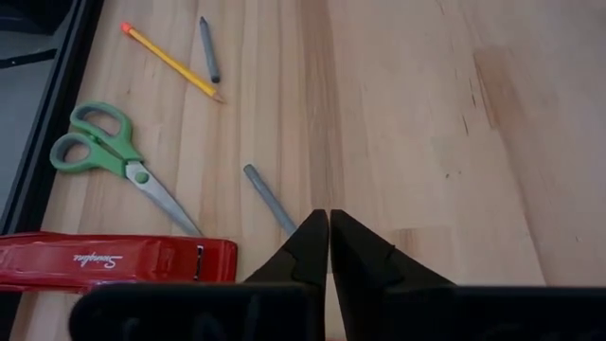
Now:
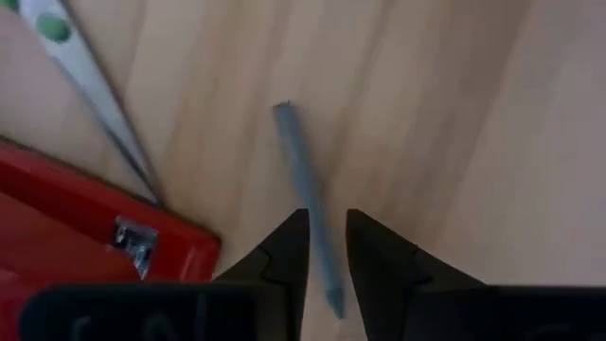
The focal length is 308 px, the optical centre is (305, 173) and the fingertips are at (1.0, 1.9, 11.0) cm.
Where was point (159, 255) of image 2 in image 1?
[205, 260]
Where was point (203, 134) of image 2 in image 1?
[215, 197]
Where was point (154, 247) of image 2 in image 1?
[202, 254]
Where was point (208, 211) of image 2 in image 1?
[227, 233]
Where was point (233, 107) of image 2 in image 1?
[226, 178]
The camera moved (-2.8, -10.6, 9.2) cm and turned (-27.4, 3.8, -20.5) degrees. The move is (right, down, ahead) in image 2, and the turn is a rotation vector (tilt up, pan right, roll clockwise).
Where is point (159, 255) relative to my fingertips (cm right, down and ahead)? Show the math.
Same point in image 1: (205, 260)
Lens distortion: small
With the camera's turn undone = (205, 260) rotated by (27.4, -3.8, 20.5) degrees = (183, 67)
Shift in y = 67 - 255 = -188 px
Pixels from centre = 67 - 173 = -106 px
Depth = (focal length * move down - pixels from centre * move ahead) / shift = (308 * (-10.6) - (-106) * 9.2) / (-188) = (-3264.8 - (-975.2)) / (-188) = -2289.6 / (-188) = 12.2 cm
Right of the camera = (x - centre x) * depth / focal length = (159 - 305) * 12.2 / 308 = -5.8 cm
Down from the camera = (y - centre y) * depth / focal length = (255 - 173) * 12.2 / 308 = 3.2 cm
Offset = (right, down, depth) - fingertips = (-5.8, 3.2, 12.2) - (1.0, 1.9, 11.0) = (-6.8, 1.3, 1.2) cm
Between the fingers? no
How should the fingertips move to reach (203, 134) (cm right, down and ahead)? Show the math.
Same point in image 1: (215, 197)
Lens distortion: small
With the camera's turn undone = (215, 197) rotated by (27.4, -3.8, 20.5) degrees = (207, 1)
Shift in y = 1 - 134 = -133 px
Pixels from centre = 1 - 173 = -172 px
Depth = (focal length * move down - pixels from centre * move ahead) / shift = (308 * (-10.6) - (-172) * 9.2) / (-133) = (-3264.8 - (-1582.4)) / (-133) = -1682.4 / (-133) = 12.6 cm
Right of the camera = (x - centre x) * depth / focal length = (203 - 305) * 12.6 / 308 = -4.2 cm
Down from the camera = (y - centre y) * depth / focal length = (134 - 173) * 12.6 / 308 = -1.6 cm
Offset = (right, down, depth) - fingertips = (-4.2, -1.6, 12.6) - (1.0, 1.9, 11.0) = (-5.2, -3.5, 1.6) cm
Between the fingers? no
